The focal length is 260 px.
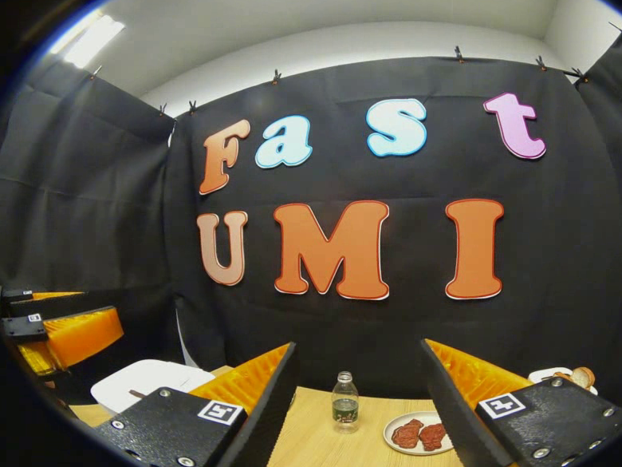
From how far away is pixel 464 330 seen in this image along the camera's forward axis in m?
0.556

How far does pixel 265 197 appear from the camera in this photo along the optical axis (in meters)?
0.848

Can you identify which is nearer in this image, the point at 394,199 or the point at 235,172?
the point at 394,199

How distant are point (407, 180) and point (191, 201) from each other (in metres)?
0.856

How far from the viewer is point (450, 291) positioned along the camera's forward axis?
1.923 ft

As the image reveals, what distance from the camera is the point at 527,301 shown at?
0.481 metres

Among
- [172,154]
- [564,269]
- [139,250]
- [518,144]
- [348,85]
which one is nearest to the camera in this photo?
[564,269]

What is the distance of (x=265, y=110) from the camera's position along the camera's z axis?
89.9 cm

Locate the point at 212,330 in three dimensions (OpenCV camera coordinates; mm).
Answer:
(-417, 439, 922)

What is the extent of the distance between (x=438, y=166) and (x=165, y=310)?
122.3 cm

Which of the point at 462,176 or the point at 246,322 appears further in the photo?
the point at 246,322

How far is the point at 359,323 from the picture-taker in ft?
2.241

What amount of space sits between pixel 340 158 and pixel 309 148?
0.401ft

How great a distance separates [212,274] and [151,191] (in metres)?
0.536

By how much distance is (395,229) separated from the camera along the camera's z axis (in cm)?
66.0

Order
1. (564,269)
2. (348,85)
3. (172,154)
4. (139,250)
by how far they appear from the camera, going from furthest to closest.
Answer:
1. (172,154)
2. (139,250)
3. (348,85)
4. (564,269)

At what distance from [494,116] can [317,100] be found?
606mm

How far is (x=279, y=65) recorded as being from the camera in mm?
938

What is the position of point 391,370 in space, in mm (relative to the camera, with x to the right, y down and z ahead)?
(219, 465, 628)

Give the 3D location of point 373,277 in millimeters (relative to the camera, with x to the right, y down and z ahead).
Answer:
(169, 138, 674)

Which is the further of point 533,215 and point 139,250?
point 139,250

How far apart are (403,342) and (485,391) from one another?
0.647 meters

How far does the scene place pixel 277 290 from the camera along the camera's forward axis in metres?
0.801
